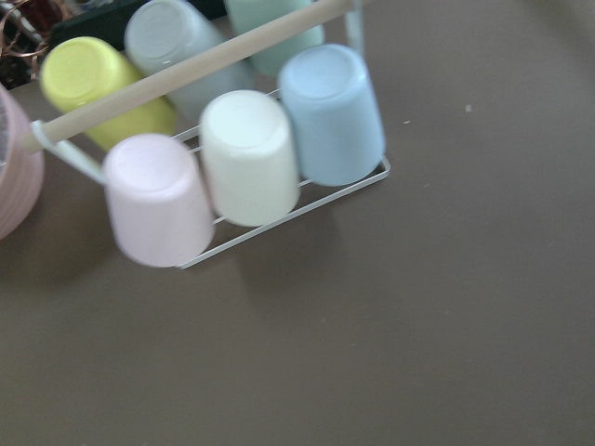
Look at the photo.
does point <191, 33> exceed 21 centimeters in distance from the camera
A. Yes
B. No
A

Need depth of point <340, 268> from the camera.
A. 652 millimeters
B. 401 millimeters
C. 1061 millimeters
B

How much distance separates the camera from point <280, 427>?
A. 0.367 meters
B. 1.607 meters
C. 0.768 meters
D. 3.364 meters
A

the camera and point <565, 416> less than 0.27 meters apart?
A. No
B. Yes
A

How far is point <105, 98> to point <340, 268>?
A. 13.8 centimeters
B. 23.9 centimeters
B

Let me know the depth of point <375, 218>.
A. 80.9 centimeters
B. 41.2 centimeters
B

